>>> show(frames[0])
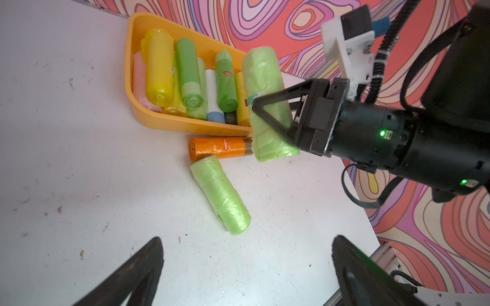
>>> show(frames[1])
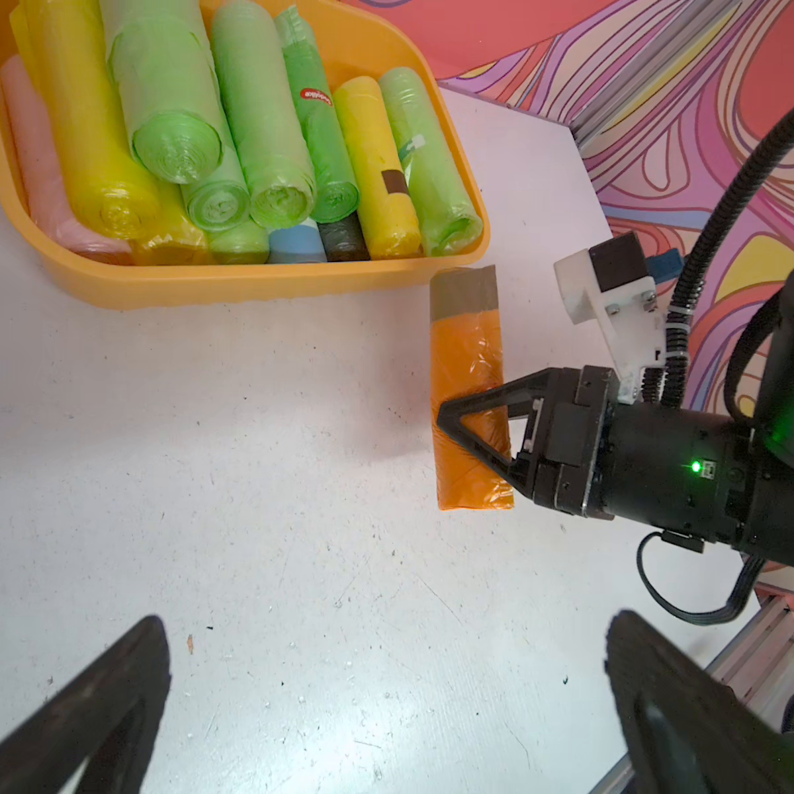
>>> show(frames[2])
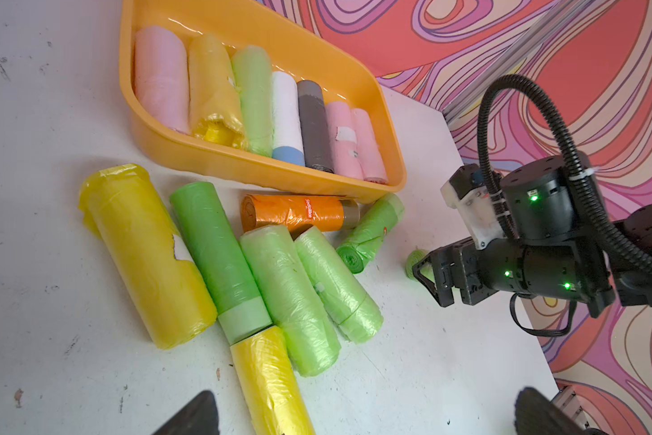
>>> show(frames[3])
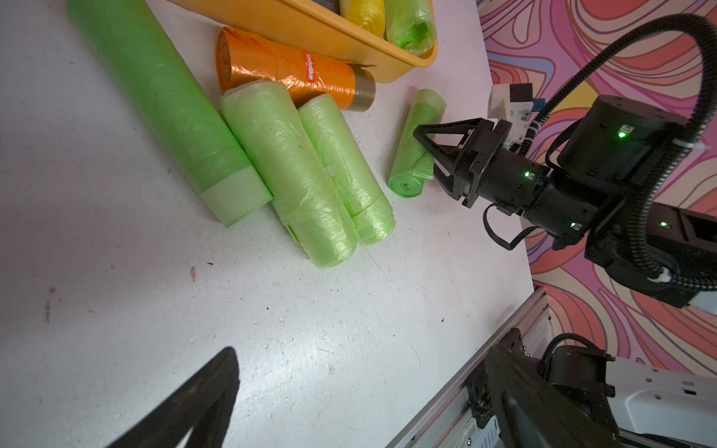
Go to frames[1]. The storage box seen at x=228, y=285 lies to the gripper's left.
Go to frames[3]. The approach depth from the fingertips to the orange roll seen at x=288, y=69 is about 175 millimetres.
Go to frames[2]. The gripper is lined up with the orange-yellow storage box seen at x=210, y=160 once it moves 149 millimetres to the left and 18 millimetres up.
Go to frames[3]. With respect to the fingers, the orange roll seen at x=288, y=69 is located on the left.
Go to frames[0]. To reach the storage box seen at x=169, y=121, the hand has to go left.
